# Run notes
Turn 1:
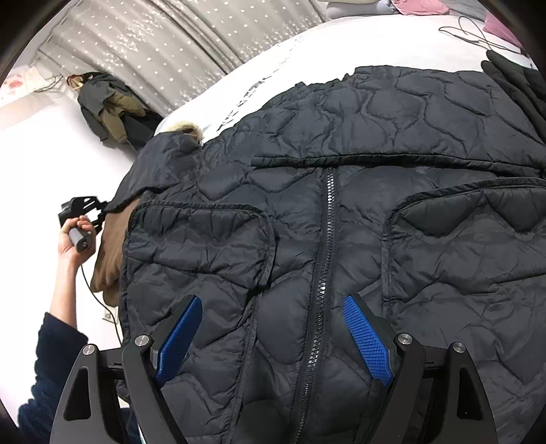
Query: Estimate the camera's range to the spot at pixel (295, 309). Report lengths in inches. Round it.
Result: About 6 inches
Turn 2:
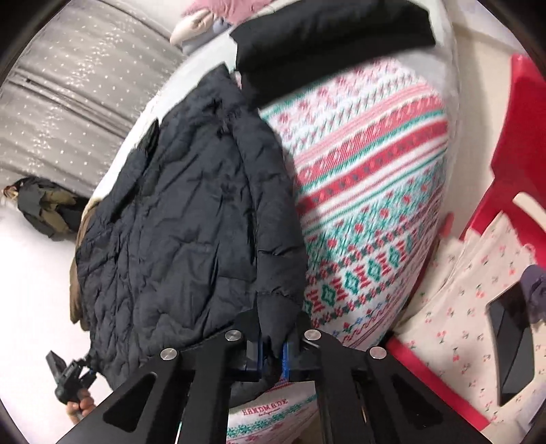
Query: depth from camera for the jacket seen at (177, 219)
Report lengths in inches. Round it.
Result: About 9 inches
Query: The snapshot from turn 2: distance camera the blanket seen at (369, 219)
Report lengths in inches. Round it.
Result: About 5 inches
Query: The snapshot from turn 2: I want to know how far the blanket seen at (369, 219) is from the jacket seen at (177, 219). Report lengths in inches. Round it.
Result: About 8 inches
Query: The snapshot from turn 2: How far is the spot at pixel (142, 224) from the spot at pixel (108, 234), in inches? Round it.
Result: About 6 inches
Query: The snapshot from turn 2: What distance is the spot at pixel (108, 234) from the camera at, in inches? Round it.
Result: About 14 inches
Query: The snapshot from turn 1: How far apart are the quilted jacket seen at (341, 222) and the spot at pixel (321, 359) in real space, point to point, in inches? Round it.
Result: About 4 inches
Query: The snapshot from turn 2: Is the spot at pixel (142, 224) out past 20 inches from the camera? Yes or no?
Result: No
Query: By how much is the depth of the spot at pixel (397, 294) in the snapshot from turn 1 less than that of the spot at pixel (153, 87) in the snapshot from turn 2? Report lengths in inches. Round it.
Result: 63 inches
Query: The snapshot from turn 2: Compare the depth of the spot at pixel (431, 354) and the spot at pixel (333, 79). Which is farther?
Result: The spot at pixel (333, 79)
